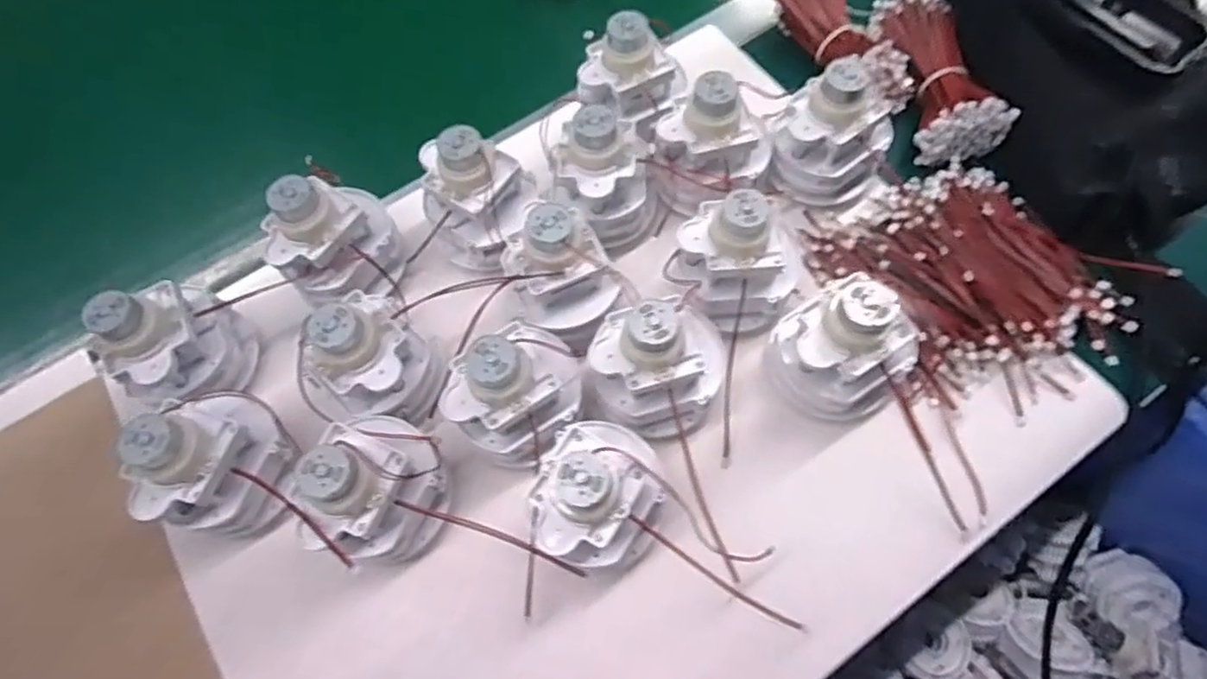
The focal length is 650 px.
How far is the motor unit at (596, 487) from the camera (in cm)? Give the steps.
Opposite edges: (591, 420), (591, 572)
True span ≈ 7.3 cm
Span in pixels = 572 − 420 = 152 px
Depth = focal length × true span ÷ span in pixels = 650 × 7.3 ÷ 152 = 31.2 cm
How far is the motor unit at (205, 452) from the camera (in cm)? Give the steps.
Opposite edges: (117, 458), (295, 458)
True span ≈ 9.0 cm
Span in pixels = 295 − 117 = 178 px
Depth = focal length × true span ÷ span in pixels = 650 × 9.0 ÷ 178 = 32.9 cm
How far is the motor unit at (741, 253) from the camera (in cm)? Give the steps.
Opposite edges: (686, 220), (780, 315)
True span ≈ 7.4 cm
Span in pixels = √((780 − 686)² + (315 − 220)²) = 134 px
Depth = focal length × true span ÷ span in pixels = 650 × 7.4 ÷ 134 = 35.9 cm
